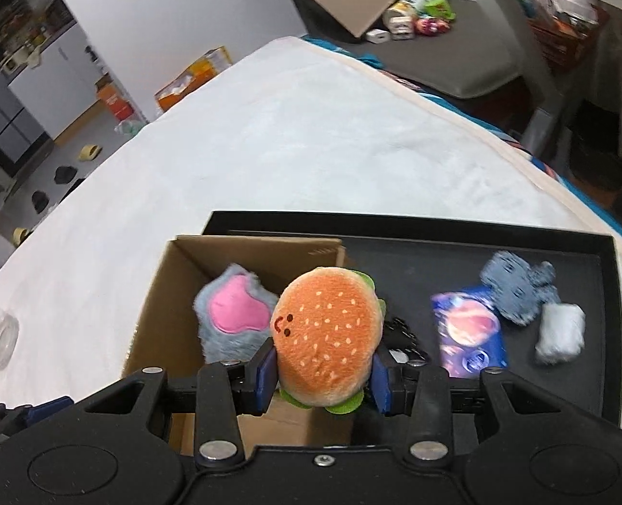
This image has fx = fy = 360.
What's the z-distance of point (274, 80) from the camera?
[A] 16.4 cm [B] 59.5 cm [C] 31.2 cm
B
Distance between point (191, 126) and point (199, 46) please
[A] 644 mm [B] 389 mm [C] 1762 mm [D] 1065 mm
D
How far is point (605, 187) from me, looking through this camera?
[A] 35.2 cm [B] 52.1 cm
B
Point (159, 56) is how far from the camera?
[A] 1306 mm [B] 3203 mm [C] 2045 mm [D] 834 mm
A
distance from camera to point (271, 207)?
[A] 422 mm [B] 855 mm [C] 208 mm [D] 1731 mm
A
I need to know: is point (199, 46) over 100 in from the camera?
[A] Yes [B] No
B
